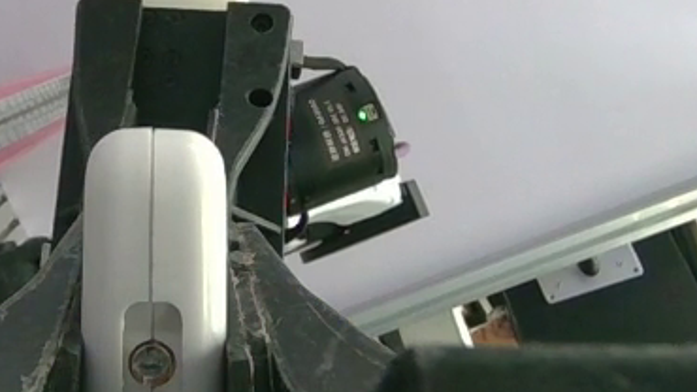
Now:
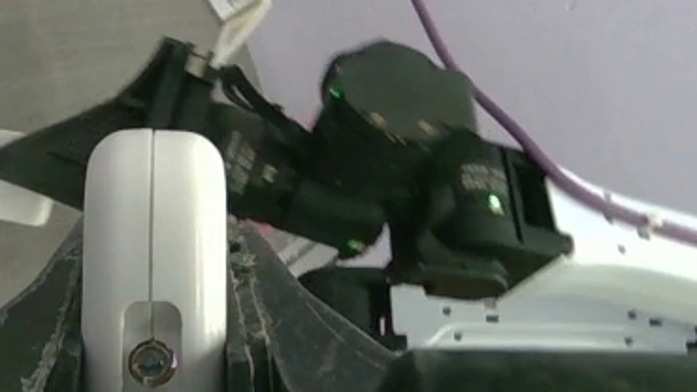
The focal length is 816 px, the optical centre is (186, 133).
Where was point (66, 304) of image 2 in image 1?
on the gripper
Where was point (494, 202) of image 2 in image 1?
hidden
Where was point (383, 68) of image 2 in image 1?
moved
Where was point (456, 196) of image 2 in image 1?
hidden
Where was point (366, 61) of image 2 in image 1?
moved
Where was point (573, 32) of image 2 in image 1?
out of view
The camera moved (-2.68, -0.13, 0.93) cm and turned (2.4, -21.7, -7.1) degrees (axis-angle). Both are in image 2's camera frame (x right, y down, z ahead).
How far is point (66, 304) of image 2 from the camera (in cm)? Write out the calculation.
Same point in image 1: it moves with the camera, so can't triangulate
Depth ≈ 10.0 cm
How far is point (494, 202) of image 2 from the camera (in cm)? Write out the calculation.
Same point in image 1: hidden, so can't triangulate
Depth ≈ 40.1 cm
